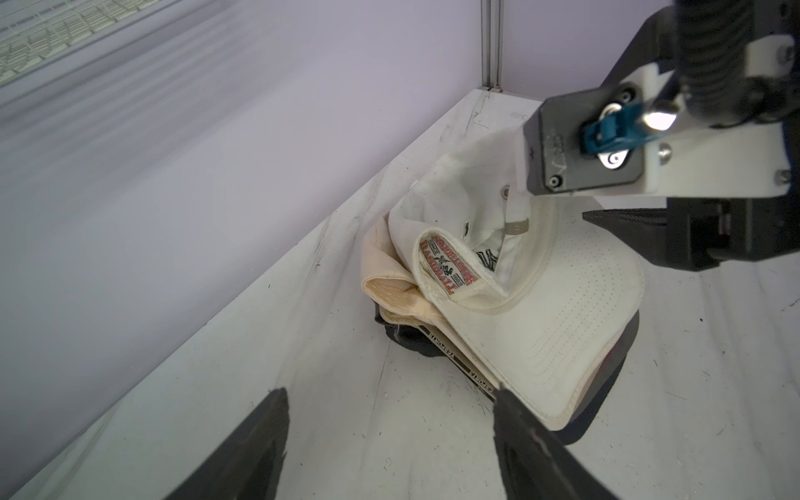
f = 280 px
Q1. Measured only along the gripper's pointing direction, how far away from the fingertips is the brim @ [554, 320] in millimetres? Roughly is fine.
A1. 125 mm from the fingertips.

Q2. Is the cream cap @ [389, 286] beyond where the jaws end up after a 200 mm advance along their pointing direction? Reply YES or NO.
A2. NO

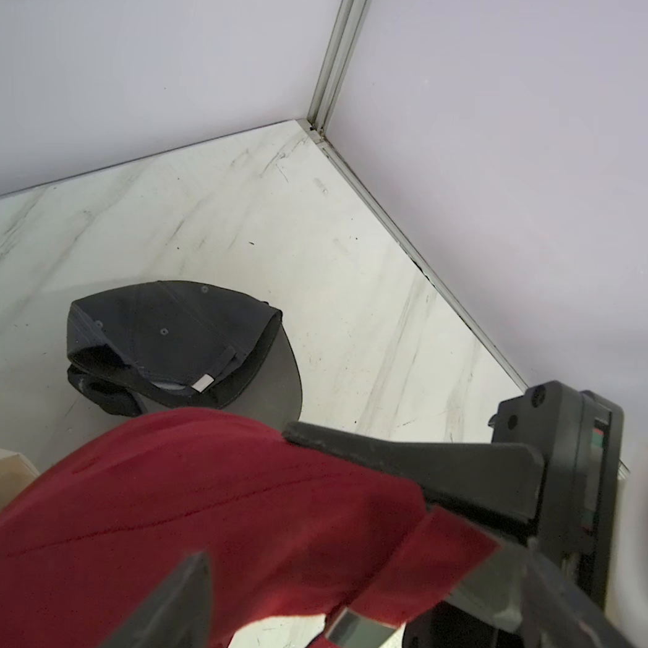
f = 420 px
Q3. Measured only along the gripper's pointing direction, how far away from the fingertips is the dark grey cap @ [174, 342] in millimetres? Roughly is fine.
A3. 366 mm from the fingertips.

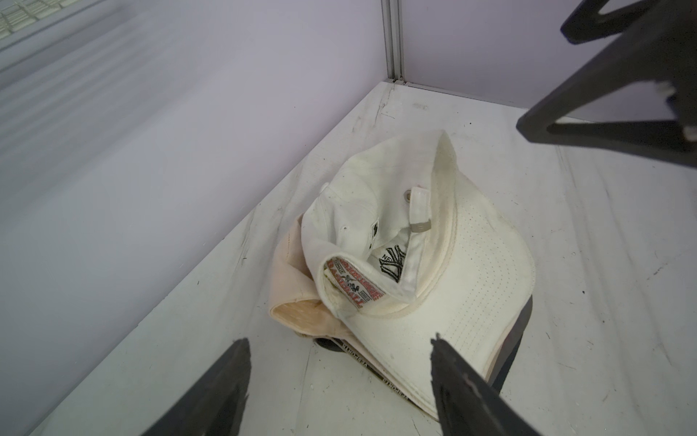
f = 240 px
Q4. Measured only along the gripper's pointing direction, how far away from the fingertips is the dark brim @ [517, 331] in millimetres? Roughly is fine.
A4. 108 mm from the fingertips.

